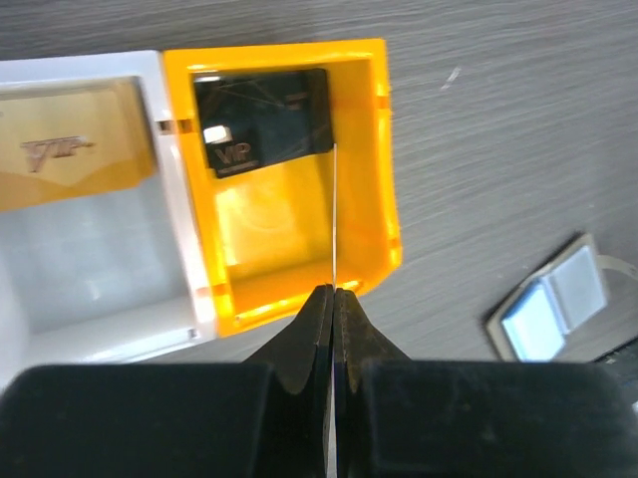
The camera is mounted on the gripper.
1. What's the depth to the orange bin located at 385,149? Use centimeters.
Estimated at 25.9 cm.
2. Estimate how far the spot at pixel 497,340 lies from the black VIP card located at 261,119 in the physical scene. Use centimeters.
I'd say 33.2 cm.
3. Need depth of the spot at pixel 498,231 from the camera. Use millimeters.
Its depth is about 415 mm.
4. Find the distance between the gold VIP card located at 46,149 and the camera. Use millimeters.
Roughly 233 mm from the viewpoint.
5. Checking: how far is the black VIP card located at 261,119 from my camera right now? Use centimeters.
Somewhere near 27.6 cm.
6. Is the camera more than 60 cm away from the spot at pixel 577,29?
No
